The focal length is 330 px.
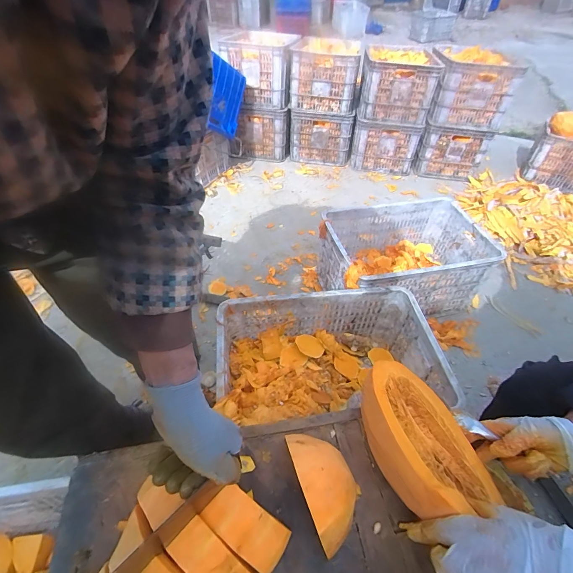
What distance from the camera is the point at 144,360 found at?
0.320 metres

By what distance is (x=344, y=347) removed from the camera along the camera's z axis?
939 millimetres

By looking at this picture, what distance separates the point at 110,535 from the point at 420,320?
69.4cm

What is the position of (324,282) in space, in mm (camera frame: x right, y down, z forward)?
(133, -12, 1160)

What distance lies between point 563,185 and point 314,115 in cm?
130.0

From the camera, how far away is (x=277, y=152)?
180.7 centimetres

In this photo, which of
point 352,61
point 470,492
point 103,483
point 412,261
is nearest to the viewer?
point 470,492

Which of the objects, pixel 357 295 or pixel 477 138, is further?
pixel 477 138

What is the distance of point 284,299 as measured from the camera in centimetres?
83.2

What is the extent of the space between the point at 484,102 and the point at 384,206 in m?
0.828

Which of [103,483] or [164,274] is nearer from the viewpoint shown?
[164,274]

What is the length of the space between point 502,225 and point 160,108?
153.1cm

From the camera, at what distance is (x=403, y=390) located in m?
0.461

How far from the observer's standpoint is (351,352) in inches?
36.66

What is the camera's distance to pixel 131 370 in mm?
959

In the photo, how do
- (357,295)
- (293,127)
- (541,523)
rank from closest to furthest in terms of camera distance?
(541,523) < (357,295) < (293,127)

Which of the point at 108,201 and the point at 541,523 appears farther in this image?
the point at 541,523

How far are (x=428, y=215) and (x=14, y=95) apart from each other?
1.251 metres

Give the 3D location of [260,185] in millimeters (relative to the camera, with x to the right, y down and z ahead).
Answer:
(-134, -525, 1729)

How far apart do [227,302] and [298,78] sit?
133.7cm

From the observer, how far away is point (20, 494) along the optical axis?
1.792 ft

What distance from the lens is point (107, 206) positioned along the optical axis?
0.267 m

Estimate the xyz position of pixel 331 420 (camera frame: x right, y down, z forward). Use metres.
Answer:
(0.065, 0.196, 0.487)
